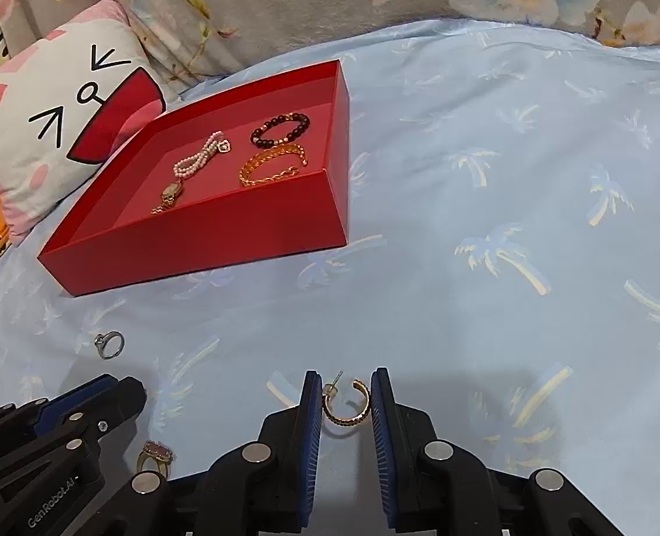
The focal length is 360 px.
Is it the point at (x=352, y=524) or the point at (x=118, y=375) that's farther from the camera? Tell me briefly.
That would be the point at (x=118, y=375).
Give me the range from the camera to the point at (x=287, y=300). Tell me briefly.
I'd say 189mm.
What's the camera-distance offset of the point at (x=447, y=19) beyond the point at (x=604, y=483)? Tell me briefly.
307mm behind.
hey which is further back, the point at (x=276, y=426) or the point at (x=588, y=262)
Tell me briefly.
I'd go with the point at (x=588, y=262).
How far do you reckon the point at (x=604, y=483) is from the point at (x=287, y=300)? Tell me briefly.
I get 170mm.
